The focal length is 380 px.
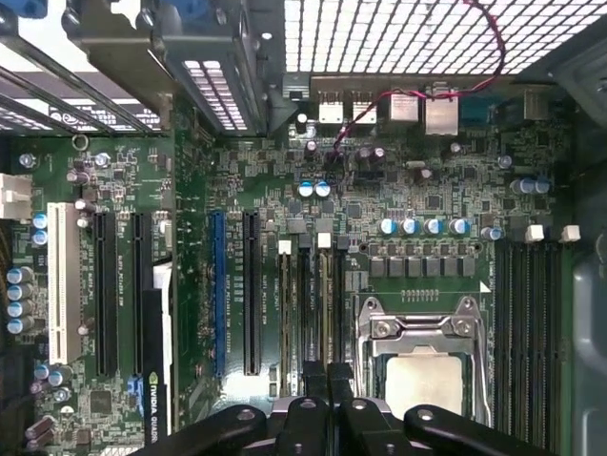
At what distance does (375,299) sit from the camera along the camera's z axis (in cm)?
21.4

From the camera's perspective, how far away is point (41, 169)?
0.209 meters

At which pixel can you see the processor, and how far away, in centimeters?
[424, 380], 20.9 centimeters

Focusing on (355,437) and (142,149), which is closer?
(355,437)

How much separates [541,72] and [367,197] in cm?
10.2

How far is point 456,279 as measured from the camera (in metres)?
0.217

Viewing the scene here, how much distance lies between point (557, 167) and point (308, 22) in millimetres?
175

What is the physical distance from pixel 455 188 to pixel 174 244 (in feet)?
0.518

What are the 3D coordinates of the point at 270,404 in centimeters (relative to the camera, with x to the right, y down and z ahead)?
(-1.9, 9.8, 20.9)

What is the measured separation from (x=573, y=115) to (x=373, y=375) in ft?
0.623

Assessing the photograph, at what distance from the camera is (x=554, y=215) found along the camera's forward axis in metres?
0.219

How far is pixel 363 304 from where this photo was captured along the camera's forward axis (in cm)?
21.4

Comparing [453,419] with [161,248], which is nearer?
[453,419]

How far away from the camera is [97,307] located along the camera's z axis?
202 mm

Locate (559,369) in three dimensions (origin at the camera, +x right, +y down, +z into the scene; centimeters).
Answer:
(14.9, 8.2, 21.7)

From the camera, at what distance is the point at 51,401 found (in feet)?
0.686

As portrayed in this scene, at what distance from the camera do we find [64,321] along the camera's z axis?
195 mm

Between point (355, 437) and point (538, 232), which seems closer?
point (355, 437)
